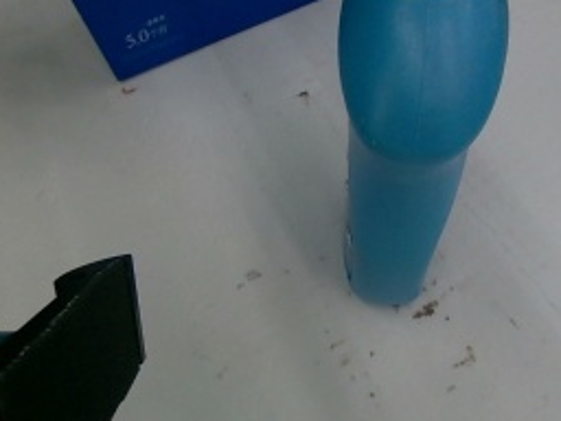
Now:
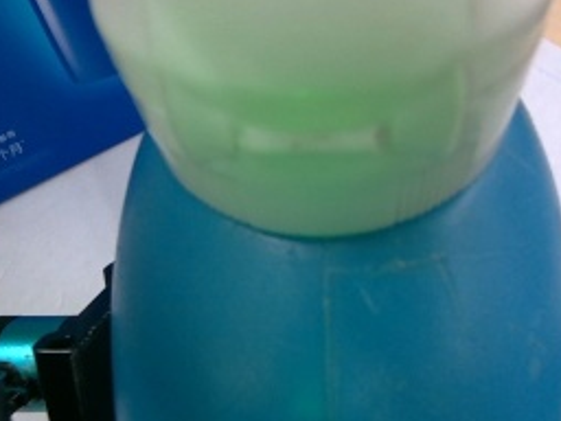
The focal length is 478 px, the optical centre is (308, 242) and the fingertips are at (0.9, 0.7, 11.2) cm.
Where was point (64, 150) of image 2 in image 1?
[194, 35]
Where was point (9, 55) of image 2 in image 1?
out of view
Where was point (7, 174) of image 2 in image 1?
[153, 49]
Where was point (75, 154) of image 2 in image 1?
[201, 39]
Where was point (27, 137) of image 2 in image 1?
[172, 21]
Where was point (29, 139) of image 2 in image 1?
[174, 23]
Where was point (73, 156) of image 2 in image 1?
[199, 41]
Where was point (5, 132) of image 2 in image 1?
[159, 15]
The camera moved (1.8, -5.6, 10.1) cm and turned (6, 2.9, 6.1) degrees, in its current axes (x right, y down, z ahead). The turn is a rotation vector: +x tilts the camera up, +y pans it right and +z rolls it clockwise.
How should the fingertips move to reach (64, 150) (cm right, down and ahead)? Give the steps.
Match in image 1: (194, 35)
Lens distortion: small
Without the rotation = (194, 35) rotated by (-6, -2.9, -6.1) degrees = (155, 104)
Parallax in x = 155 - 64 = 91 px
Pixels from centre = 155 - 308 = -153 px
Depth = (focal length · move right - pixels from centre · move ahead) / parallax = (478 · 1.8 - (-153) · 10.1) / 91 = (860.4 - (-1545.3)) / 91 = 2405.7 / 91 = 26.4 cm
Right of the camera = (x - centre x) · depth / focal length = (64 - 308) · 26.4 / 478 = -13.5 cm
Down from the camera = (y - centre y) · depth / focal length = (150 - 242) · 26.4 / 478 = -5.1 cm
From the fingertips = (right, down, depth) - fingertips = (-13.5, -5.1, 26.4) - (0.9, 0.7, 11.2) = (-14.4, -5.8, 15.2) cm
Between the fingers? no
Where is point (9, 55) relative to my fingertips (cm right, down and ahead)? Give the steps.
Match in image 1: out of view, so can't triangulate
Estimated depth ≈ 22.1 cm
Right of the camera ≈ -14.0 cm
Down from the camera ≈ -8.7 cm
From the fingertips = (right, down, depth) - fingertips = (-14.0, -8.7, 22.1) - (0.9, 0.7, 11.2) = (-14.9, -9.4, 10.9) cm
Between the fingers? no
